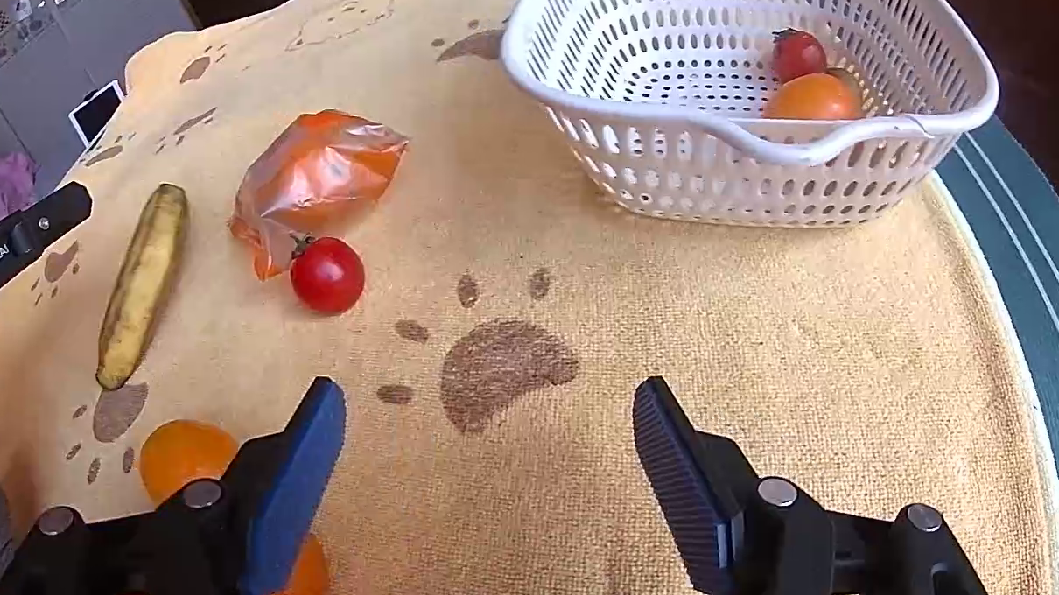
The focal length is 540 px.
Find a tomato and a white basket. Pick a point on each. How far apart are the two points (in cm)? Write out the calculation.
Tomato: pixel (326, 271), depth ≈ 19.8 cm
White basket: pixel (643, 30), depth ≈ 24.4 cm
Difference across the image ≈ 18.1 cm
Depth difference = 24.4 - 19.8 = 4.6 cm
Straight-line distance = sqrt(difference across the image^2 + depth difference^2) = sqrt(18.1^2 + 4.6^2) = 18.7 cm
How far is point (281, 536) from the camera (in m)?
0.073
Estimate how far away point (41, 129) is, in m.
2.660
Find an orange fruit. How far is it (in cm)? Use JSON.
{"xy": [808, 97], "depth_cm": 16.5}
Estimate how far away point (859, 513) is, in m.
0.106
